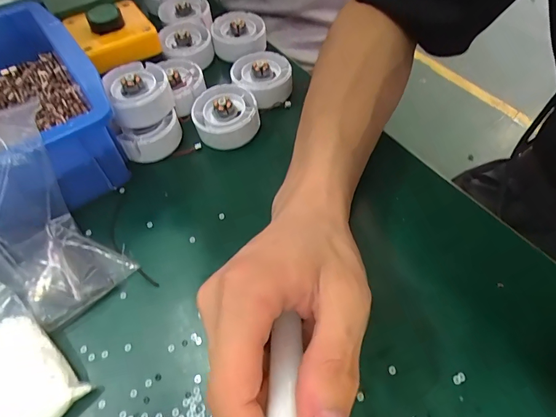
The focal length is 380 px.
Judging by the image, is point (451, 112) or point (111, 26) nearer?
point (111, 26)

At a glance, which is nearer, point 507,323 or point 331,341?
point 331,341

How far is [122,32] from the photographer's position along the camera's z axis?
1.073ft

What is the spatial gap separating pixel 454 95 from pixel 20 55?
119.5cm

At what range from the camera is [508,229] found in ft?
0.849

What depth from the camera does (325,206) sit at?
212 mm

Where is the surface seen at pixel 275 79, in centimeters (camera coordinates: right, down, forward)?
(-0.2, -11.3, 33.0)

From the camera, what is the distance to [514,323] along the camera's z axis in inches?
8.99

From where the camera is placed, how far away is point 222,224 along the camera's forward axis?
27.8cm

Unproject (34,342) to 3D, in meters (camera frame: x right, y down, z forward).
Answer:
(-0.141, 0.078, 0.219)

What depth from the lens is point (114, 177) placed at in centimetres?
28.7

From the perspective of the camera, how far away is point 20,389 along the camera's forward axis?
0.205 metres

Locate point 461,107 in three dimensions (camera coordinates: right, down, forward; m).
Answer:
(0.593, -0.325, 1.220)

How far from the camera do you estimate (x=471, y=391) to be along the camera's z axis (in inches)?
8.14

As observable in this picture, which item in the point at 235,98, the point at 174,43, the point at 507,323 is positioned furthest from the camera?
the point at 174,43

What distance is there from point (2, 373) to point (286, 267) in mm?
179

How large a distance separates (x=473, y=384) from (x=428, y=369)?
0.024 metres

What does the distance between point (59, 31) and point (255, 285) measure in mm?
268

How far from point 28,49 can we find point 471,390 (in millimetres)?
418

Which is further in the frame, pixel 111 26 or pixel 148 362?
pixel 111 26

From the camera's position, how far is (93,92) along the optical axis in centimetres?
25.6

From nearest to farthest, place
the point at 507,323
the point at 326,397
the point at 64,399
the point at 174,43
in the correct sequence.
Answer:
the point at 326,397 → the point at 64,399 → the point at 507,323 → the point at 174,43

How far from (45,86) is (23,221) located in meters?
0.137
